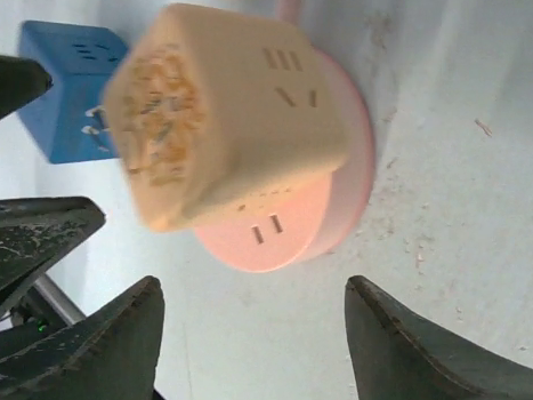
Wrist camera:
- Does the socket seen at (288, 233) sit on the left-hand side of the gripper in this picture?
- no
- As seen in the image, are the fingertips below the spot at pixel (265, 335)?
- No.
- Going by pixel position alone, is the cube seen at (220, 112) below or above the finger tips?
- In the picture, the cube seen at (220, 112) is above the finger tips.
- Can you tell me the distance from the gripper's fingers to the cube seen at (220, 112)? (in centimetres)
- 5.2 cm away.
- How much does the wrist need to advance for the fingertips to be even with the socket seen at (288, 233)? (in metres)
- Estimated 0.044 m.
